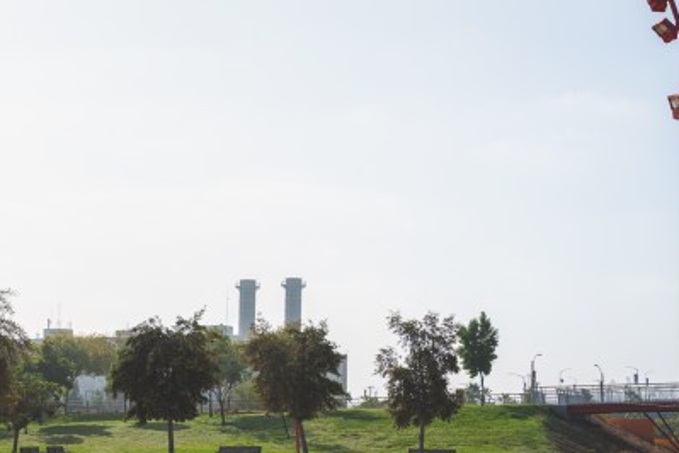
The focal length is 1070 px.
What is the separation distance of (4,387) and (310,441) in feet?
99.8

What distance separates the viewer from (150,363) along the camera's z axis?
4065 centimetres

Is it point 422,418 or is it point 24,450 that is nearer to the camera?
point 422,418

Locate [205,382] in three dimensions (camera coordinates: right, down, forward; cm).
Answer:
(-507, 592, 4102)

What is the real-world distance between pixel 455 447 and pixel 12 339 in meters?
29.7

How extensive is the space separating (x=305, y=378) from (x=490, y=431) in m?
28.5

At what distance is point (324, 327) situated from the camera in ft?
144

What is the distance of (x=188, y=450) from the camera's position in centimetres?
6156

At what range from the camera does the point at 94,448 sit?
6521 centimetres

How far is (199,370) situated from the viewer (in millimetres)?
41016

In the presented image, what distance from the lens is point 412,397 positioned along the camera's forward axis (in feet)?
146

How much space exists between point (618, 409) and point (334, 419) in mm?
20884

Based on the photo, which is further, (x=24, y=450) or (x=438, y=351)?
(x=24, y=450)

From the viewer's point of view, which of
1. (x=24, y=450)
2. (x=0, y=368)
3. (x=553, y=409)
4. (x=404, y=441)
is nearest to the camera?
(x=0, y=368)

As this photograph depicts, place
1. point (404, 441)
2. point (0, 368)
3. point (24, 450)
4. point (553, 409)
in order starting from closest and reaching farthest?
point (0, 368), point (24, 450), point (404, 441), point (553, 409)

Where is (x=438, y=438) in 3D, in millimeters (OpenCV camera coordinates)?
(6054, 13014, 65004)

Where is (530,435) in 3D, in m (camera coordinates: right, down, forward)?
(11.97, 13.13, 66.16)

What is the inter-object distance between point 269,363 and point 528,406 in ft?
131

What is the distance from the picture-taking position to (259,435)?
7287 cm

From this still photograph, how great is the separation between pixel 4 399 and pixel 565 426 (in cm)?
4544

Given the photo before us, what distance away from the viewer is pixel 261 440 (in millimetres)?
69575

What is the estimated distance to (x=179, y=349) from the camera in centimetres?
4097

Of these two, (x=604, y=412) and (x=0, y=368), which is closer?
(x=0, y=368)
